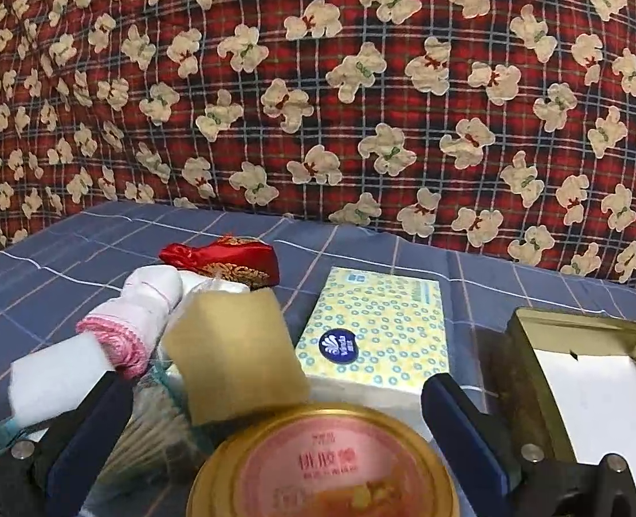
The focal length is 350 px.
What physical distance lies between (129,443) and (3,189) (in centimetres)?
89.6

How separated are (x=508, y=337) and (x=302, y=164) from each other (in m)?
0.347

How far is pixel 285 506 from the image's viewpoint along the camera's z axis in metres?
0.107

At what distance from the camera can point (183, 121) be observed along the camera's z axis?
1.566 feet

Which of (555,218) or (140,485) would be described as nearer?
(140,485)

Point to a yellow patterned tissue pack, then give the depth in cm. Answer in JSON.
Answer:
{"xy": [377, 332], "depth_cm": 20.9}

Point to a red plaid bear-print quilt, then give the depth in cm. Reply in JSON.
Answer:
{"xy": [328, 51], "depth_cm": 39.5}

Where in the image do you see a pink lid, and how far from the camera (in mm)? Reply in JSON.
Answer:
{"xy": [322, 504], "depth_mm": 109}

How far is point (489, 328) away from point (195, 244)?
1.184 ft

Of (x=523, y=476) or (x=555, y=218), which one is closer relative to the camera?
(x=523, y=476)

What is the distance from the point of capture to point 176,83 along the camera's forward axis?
1.484ft

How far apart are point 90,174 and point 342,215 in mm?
524

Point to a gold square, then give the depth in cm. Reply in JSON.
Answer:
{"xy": [236, 361], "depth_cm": 14.3}

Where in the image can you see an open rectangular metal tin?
[615, 429]

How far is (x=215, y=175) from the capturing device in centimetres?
51.7

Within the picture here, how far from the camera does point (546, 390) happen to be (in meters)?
0.166

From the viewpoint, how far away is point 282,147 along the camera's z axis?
1.544ft

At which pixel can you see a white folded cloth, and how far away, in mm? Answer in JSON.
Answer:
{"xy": [53, 383], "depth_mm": 124}

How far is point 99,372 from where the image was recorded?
5.33 inches

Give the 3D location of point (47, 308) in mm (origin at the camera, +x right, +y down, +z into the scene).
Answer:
(-267, 48, 272)

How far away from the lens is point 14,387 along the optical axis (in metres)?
0.116

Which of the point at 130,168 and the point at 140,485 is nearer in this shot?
the point at 140,485

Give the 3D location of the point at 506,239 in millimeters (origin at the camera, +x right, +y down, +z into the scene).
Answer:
(281, -31, 471)
